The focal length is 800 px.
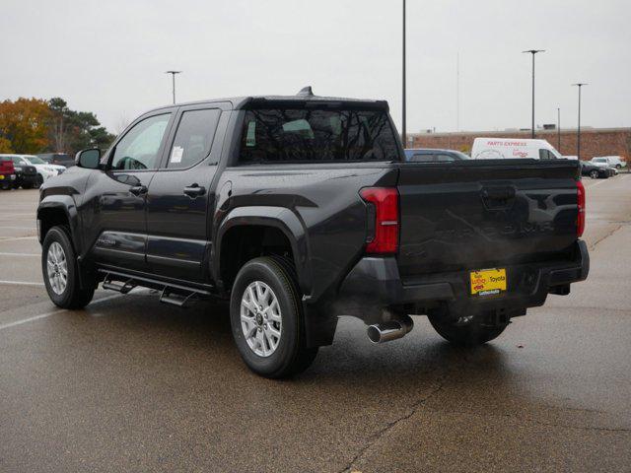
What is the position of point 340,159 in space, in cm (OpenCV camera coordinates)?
(20, -62, 639)

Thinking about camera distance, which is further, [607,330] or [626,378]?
[607,330]

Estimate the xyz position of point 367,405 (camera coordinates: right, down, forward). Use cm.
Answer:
(31, 102, 482)

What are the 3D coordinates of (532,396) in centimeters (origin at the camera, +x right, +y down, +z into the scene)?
(134, 99, 494)

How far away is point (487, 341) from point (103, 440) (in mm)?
3299

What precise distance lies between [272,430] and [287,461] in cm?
47

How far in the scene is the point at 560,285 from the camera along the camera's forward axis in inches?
212

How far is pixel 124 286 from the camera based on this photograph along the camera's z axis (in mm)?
7191

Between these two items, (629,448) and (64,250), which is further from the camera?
(64,250)

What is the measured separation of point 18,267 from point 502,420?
858 cm

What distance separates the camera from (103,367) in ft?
18.9

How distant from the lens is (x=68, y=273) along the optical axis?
7.65 metres

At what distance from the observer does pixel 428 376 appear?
544 centimetres

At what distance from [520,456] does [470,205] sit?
1.57 m

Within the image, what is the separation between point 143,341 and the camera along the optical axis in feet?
21.6

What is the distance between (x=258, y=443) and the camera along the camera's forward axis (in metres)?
4.15

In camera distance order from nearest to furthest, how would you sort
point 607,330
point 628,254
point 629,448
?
1. point 629,448
2. point 607,330
3. point 628,254

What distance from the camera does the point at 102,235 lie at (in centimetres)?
717

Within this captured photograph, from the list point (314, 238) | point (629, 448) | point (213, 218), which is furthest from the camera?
point (213, 218)

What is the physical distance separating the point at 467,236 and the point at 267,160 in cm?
181

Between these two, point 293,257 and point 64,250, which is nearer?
point 293,257

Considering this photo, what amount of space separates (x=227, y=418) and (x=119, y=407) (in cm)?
70

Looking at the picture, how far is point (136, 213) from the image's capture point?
263 inches
